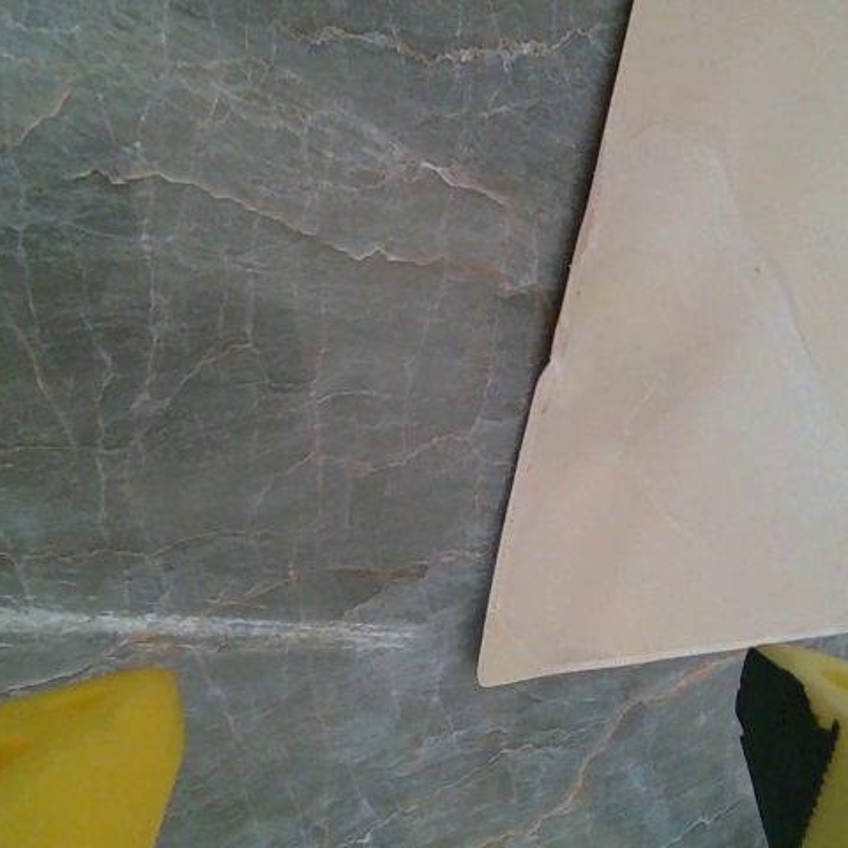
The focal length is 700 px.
(1) If you faced the camera, which of your ears, right or left, would be farther from the tan folder at column 808, row 175?
Solution: Right.
(2) In an unaltered print of this photo, which half, left or right, should you tell a friend to check for the tan folder at column 808, row 175?
Solution: Right.
